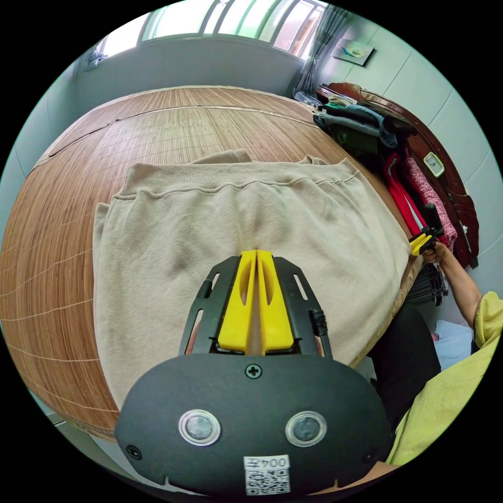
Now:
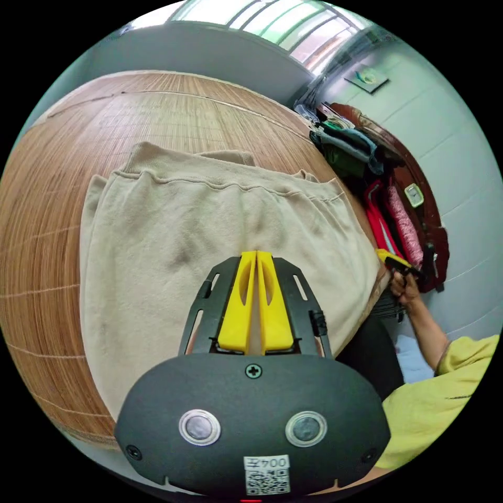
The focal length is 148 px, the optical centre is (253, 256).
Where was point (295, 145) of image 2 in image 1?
[299, 132]
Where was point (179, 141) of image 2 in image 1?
[174, 154]
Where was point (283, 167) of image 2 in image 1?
[286, 157]
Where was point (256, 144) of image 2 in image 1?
[254, 140]
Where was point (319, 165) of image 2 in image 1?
[328, 148]
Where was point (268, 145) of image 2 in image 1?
[267, 138]
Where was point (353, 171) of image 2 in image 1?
[366, 147]
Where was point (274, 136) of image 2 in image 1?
[274, 127]
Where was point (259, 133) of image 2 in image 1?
[256, 128]
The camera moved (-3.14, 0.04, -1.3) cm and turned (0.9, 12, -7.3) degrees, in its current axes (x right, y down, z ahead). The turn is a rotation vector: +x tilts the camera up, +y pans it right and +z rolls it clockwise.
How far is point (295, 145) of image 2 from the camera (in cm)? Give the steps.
Same point in image 1: (299, 132)
Lens distortion: too large to triangulate
Estimated depth ≈ 47.1 cm
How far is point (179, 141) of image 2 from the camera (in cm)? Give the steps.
Same point in image 1: (174, 154)
Lens distortion: too large to triangulate
Estimated depth ≈ 19.8 cm
